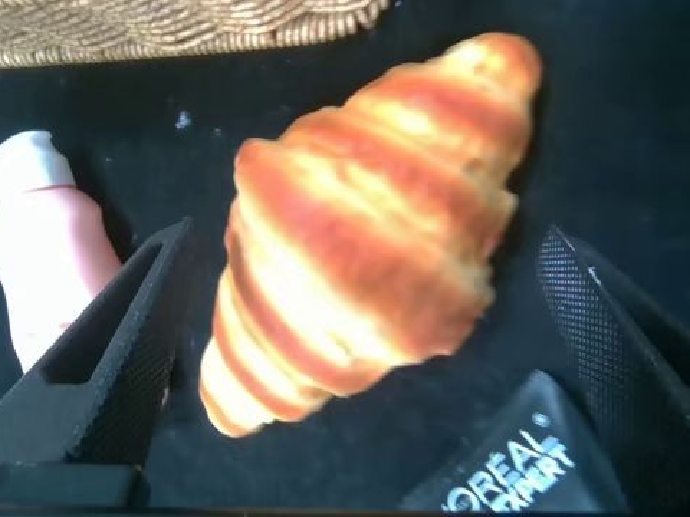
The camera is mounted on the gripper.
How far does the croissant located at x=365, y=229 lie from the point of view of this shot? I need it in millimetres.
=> around 112 millimetres
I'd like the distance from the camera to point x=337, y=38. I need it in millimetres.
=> around 149 millimetres
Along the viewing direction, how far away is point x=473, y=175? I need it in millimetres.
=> around 119 millimetres
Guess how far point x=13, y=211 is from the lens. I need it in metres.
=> around 0.163 metres
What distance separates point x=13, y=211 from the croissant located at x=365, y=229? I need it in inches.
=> around 5.3 inches
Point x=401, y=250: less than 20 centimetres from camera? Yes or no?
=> yes
